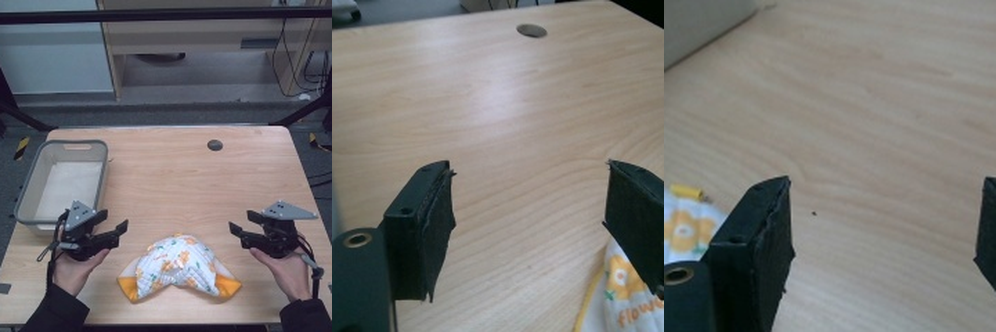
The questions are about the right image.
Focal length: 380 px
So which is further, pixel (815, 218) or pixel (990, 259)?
pixel (815, 218)
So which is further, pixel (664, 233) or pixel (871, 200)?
pixel (871, 200)
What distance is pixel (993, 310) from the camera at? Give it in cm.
18.4
